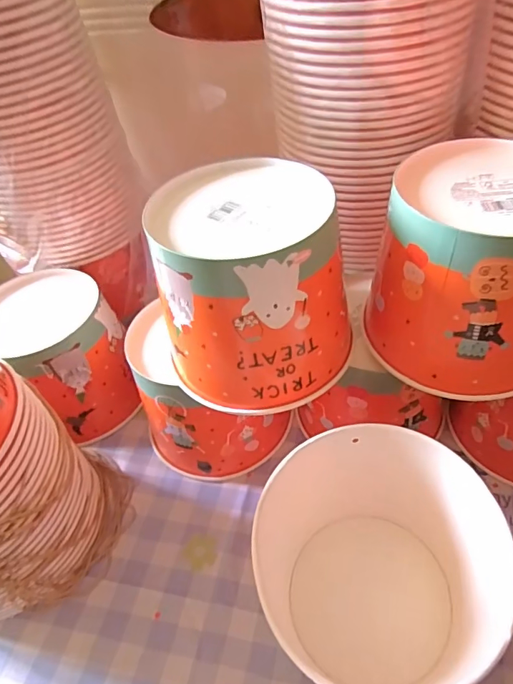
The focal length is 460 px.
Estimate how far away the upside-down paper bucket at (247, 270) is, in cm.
36.0
